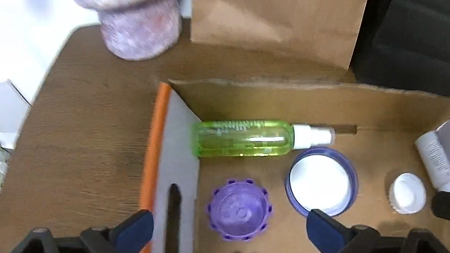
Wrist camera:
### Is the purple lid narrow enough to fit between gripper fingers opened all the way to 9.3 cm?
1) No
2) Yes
2)

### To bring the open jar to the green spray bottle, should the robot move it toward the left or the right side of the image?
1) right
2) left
2)

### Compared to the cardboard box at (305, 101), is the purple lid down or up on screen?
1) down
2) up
1)

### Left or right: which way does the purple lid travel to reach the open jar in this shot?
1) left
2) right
2)

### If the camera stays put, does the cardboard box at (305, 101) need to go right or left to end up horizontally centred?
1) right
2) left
2)

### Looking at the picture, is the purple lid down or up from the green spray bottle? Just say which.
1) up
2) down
2)

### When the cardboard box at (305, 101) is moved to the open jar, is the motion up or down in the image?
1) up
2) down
2)

